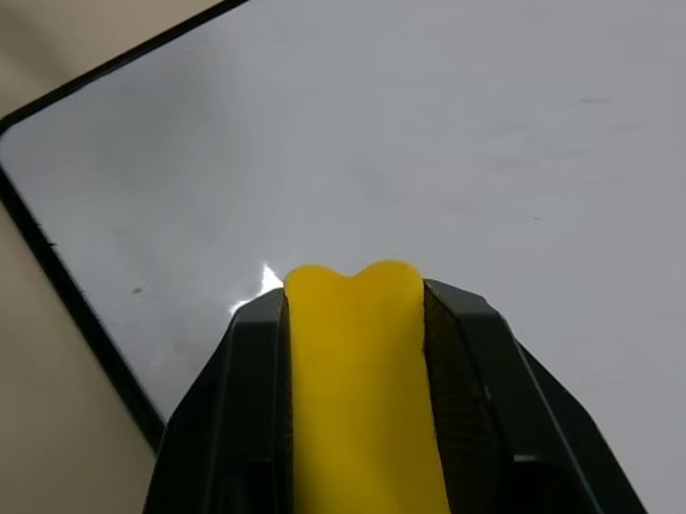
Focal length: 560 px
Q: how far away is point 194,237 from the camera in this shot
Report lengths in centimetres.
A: 13.4
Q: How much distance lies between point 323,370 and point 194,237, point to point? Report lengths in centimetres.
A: 5.9
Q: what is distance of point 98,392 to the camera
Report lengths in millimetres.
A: 115
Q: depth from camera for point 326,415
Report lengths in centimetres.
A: 8.6
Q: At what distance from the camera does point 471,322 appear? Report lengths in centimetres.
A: 7.8
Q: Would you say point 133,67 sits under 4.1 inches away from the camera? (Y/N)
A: N
